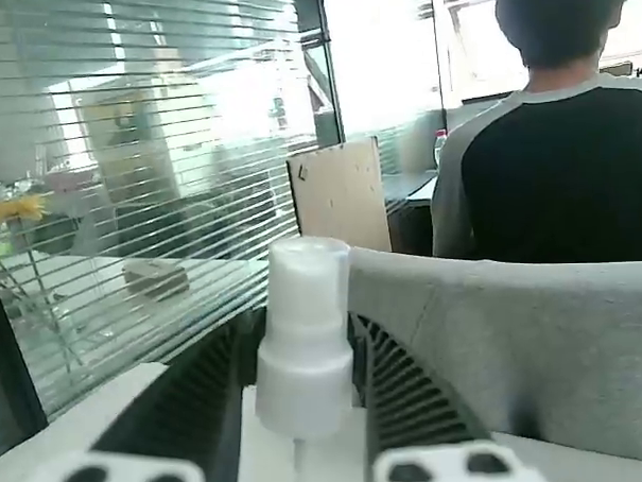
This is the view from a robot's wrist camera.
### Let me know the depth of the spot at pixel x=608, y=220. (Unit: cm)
68.0 centimeters

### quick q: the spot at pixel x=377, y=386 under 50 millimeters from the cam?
no

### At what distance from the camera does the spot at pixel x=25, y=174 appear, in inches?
26.0 inches

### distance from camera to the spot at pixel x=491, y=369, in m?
0.498 meters

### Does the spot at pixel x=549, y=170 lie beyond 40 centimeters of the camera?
yes

